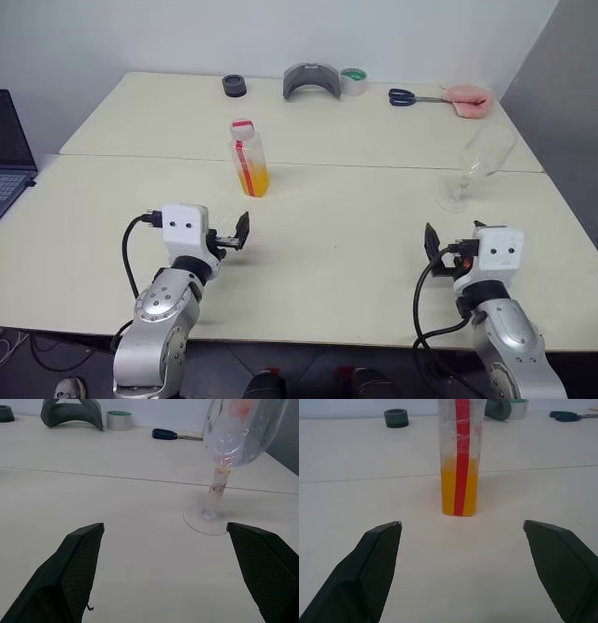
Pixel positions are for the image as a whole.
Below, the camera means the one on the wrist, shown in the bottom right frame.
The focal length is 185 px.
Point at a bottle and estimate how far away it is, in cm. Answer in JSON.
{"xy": [460, 459], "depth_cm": 18.4}
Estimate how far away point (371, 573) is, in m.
0.064
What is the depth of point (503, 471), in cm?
30.7
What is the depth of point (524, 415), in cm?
54.6
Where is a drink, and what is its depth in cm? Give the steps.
Pixel: (451, 493)
Edges: (440, 457), (479, 457)
Size in pixels = 479 - 440 = 39 px
True size ~ 4.0 cm
Depth = focal length * true size / size in pixels = 185 * 4.0 / 39 = 19.0 cm
